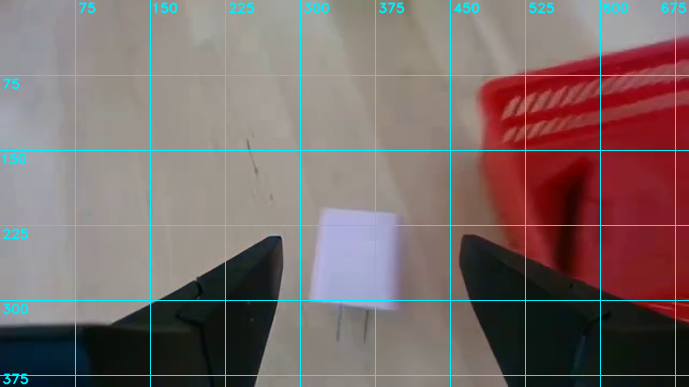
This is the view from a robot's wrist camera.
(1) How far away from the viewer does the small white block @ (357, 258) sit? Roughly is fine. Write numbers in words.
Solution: Sixteen centimetres
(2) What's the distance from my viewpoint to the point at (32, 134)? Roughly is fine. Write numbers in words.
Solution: Twenty-two centimetres
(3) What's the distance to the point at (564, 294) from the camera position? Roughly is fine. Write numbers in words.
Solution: Seven centimetres
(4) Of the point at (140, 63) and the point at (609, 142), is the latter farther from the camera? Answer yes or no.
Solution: No
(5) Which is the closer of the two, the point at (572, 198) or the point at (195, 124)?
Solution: The point at (572, 198)
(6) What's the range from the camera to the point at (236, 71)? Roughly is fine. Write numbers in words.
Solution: Twenty-two centimetres
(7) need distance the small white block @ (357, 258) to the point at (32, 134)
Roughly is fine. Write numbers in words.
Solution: Twenty-three centimetres
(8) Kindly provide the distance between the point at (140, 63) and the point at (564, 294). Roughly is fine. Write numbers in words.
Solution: Twenty-six centimetres
